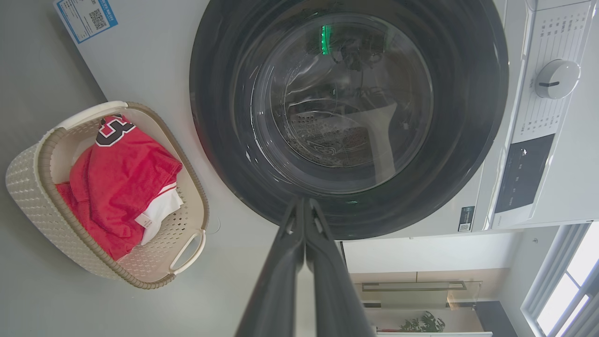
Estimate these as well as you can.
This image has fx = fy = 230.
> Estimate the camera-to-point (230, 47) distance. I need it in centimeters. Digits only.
33
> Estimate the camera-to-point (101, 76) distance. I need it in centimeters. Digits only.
38
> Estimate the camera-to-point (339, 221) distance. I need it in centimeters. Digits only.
45
